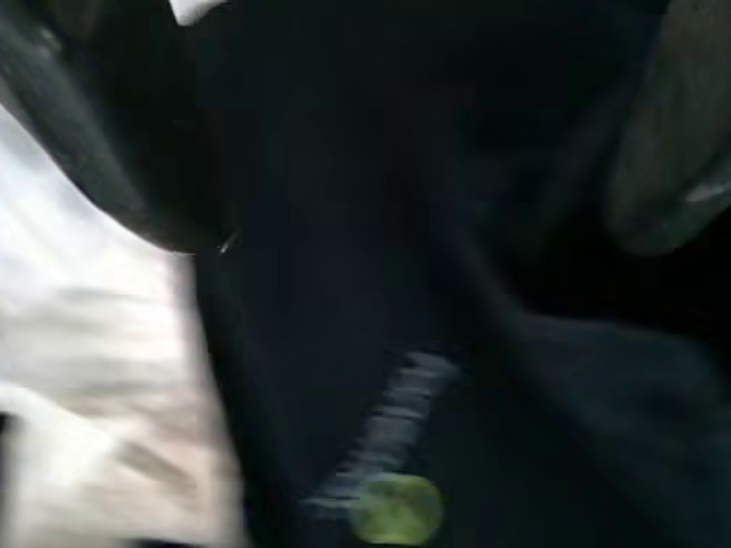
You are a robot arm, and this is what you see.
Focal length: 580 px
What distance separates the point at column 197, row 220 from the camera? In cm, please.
8.6 cm

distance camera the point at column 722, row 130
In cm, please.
6.9 cm

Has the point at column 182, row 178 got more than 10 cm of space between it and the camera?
No

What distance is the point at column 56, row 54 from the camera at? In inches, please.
2.4 in

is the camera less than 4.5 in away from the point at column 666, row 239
Yes

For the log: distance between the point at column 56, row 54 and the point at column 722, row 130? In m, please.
0.077 m

